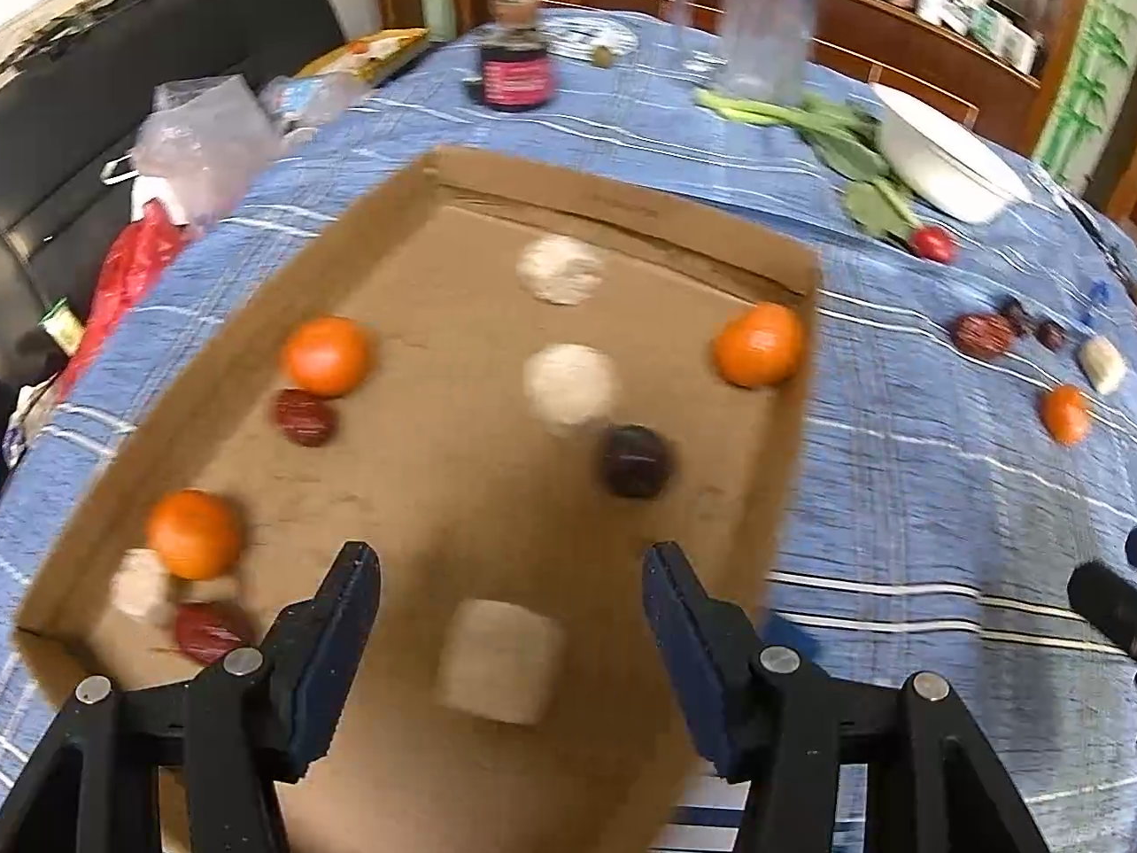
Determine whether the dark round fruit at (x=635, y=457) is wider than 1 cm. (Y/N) Y
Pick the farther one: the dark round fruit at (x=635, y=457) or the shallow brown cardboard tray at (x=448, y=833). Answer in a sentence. Looking at the dark round fruit at (x=635, y=457) and the shallow brown cardboard tray at (x=448, y=833), the one further back is the dark round fruit.
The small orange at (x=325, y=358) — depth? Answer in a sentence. In this image, the depth of the small orange at (x=325, y=358) is roughly 19.7 cm.
